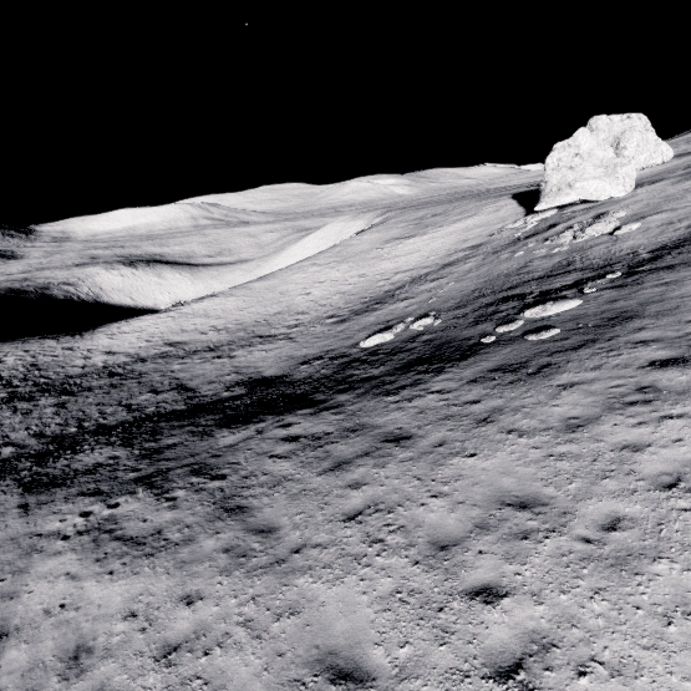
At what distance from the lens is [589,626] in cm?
536

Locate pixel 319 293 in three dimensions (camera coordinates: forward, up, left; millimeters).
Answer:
(42514, 5561, 2767)

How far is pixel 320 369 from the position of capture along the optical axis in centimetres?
2070

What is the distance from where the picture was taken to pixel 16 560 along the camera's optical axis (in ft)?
38.4

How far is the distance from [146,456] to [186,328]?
92.8 feet

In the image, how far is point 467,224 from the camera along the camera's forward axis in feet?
148

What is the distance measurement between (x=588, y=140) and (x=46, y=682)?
145ft

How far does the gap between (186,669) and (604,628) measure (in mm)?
6650

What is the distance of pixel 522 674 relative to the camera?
204 inches

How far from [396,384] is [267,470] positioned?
18.2ft

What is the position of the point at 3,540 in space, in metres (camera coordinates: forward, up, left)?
(12.93, -6.29, 11.00)

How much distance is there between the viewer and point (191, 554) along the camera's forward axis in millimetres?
9572

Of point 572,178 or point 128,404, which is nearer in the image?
point 128,404

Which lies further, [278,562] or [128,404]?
[128,404]

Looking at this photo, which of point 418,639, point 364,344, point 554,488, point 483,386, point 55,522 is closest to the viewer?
point 418,639

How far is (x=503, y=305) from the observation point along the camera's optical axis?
19.2m

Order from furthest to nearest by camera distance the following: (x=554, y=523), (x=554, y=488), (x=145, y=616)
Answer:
(x=145, y=616)
(x=554, y=488)
(x=554, y=523)

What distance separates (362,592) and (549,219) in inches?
1351

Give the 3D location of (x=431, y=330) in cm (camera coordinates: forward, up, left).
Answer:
(2002, 75, -434)

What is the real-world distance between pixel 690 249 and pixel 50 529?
86.0 ft

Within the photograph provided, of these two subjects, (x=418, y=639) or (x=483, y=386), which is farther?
(x=483, y=386)

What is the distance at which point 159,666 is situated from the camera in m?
7.08

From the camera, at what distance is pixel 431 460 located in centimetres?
964
